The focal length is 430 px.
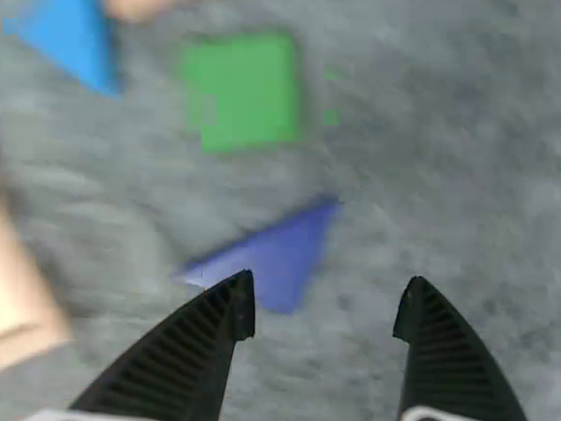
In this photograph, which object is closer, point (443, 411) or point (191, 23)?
point (443, 411)

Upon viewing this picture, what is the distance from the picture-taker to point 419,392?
0.269ft

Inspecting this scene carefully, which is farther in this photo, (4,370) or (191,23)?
(4,370)

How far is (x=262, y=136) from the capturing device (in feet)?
0.511

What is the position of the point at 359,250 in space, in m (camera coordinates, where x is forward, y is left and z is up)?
(0.171, -0.031, -0.016)

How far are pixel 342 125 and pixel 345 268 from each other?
2.22 inches

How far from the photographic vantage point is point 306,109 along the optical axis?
0.523ft

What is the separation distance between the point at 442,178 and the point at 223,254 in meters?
0.089

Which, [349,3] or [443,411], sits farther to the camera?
[349,3]

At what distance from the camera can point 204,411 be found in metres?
0.088

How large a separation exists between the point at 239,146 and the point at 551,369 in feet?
0.540

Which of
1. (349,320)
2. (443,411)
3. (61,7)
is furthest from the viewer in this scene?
(349,320)

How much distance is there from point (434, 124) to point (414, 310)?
0.082 m

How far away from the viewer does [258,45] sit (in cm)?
15.0

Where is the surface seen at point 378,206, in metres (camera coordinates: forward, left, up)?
(0.167, -0.038, 0.001)

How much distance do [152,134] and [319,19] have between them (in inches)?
2.87

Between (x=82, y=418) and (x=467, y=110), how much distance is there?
153 mm

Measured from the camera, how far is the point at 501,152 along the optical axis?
16.4 centimetres

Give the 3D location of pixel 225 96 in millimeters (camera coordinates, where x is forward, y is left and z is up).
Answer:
(151, 19, 40)

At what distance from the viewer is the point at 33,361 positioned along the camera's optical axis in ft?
0.590

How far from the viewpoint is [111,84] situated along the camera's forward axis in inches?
5.99

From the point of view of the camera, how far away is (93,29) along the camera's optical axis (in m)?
0.147

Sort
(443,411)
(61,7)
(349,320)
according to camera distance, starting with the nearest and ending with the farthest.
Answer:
(443,411)
(61,7)
(349,320)
